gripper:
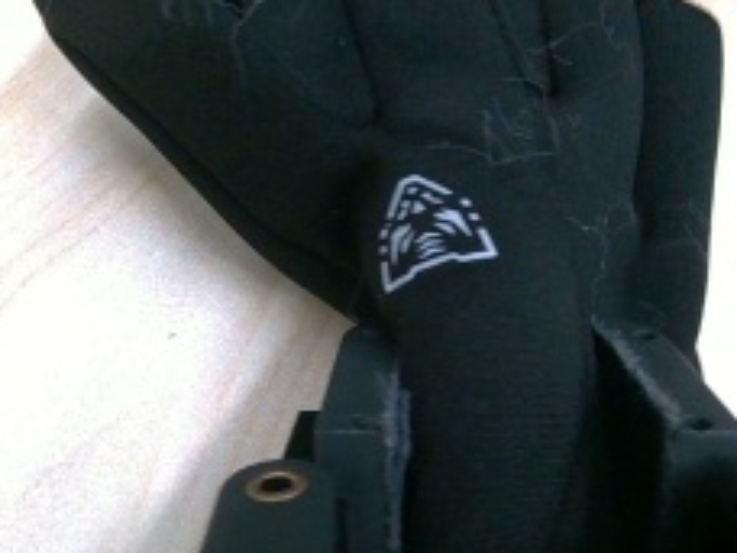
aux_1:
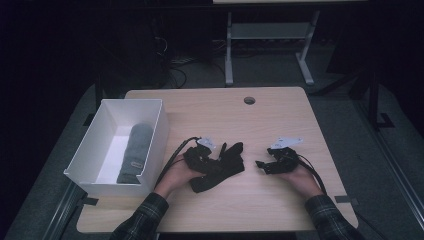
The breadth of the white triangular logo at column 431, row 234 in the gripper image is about 1.3 centimetres.
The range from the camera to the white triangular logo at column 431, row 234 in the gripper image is 8.8 centimetres.
